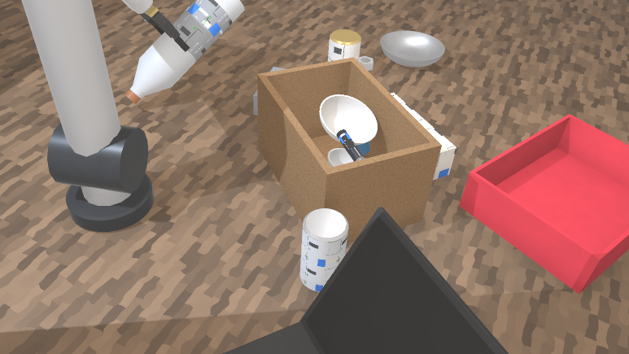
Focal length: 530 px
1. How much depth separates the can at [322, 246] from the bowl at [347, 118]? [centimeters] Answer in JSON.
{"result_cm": 24.1}
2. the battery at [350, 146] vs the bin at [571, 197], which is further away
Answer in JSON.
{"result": "bin"}
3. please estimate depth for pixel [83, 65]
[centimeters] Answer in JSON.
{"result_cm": 72.2}
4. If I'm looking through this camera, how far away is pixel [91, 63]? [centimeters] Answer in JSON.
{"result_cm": 72.9}
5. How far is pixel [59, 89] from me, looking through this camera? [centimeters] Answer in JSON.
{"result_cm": 73.9}
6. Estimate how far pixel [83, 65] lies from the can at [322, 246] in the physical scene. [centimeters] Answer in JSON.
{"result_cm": 41.0}
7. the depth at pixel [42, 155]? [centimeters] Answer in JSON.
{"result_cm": 102.9}
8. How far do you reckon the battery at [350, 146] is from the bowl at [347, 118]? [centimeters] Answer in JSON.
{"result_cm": 12.3}
